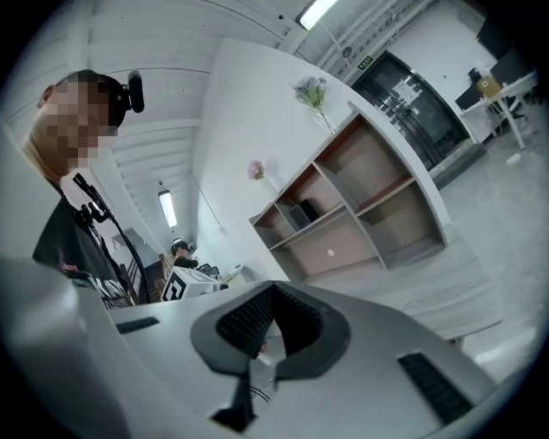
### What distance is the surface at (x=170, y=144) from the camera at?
approx. 1340 mm

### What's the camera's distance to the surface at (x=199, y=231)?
approx. 2970 mm

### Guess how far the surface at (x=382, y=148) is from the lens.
approx. 373 mm

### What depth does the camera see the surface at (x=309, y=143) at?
approx. 585 mm

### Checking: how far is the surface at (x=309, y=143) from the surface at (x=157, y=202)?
approx. 2871 mm

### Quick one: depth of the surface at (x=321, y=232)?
approx. 723 mm

